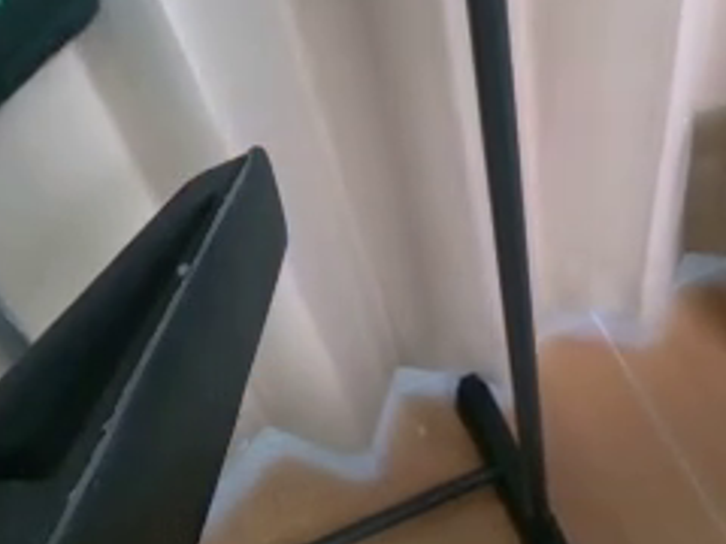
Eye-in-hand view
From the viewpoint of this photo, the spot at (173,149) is 79.1cm away.
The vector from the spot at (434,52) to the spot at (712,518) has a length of 61.0cm.
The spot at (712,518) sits 104.6cm from the camera.
